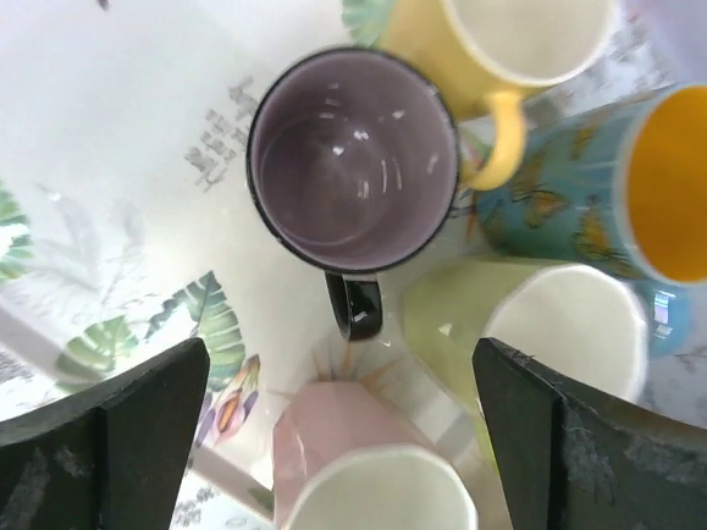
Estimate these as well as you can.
1. If I'm looking through this camera, how far away is the mauve-grey mug at (353, 153)?
26.6cm
2. Looking at the mauve-grey mug at (353, 153), how wide is it?
8.6cm
3. If you measured straight from the yellow mug at (507, 37) to the mauve-grey mug at (353, 153) with a ruler, what would you get?
9.4cm
